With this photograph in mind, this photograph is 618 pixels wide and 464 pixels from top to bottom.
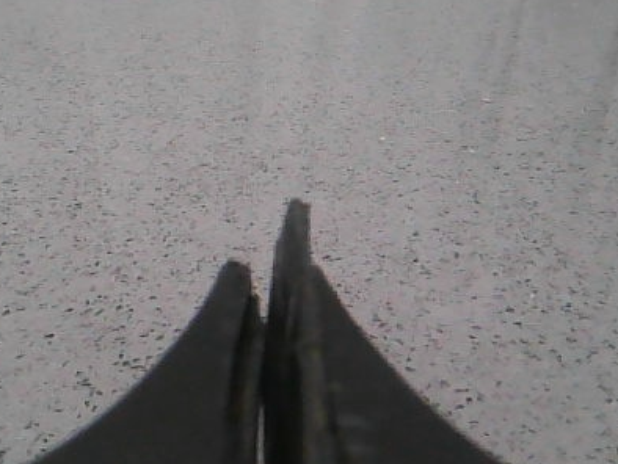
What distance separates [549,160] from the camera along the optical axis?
376mm

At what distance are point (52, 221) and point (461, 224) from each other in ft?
0.550

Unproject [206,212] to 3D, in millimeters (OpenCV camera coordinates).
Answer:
(-43, -8, 323)

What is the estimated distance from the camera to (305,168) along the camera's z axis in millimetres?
363

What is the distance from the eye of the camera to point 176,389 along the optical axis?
0.273 ft

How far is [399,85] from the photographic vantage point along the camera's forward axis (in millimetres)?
462

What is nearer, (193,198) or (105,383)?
(105,383)

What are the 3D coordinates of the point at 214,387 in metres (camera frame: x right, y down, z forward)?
(-0.010, 0.016, 0.083)

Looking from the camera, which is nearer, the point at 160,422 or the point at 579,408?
the point at 160,422

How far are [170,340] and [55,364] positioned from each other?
0.115ft

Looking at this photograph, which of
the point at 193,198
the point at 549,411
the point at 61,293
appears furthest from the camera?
the point at 193,198

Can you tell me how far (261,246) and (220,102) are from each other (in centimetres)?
15.9

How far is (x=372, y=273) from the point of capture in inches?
11.33

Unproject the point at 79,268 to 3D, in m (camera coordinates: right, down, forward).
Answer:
(-0.084, 0.013, 0.283)

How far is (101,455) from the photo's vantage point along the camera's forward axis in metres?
0.069

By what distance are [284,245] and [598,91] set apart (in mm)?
390

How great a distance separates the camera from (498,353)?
0.251 m

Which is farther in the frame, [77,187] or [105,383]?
[77,187]

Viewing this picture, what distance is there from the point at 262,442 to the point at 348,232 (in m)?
0.207

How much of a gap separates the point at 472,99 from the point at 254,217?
184 mm

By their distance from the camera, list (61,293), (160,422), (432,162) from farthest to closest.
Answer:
(432,162) → (61,293) → (160,422)

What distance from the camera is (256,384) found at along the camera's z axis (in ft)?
0.333

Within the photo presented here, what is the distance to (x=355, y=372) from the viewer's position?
0.088 m
